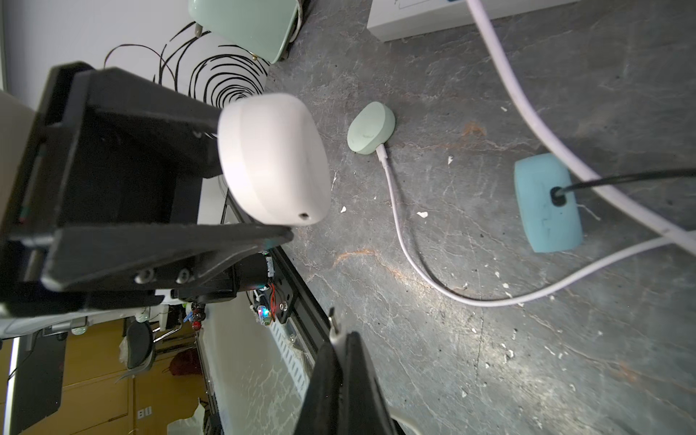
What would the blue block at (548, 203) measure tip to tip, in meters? 0.064
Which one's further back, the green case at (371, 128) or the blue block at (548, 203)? green case
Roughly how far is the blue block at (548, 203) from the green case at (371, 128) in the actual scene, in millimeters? 185
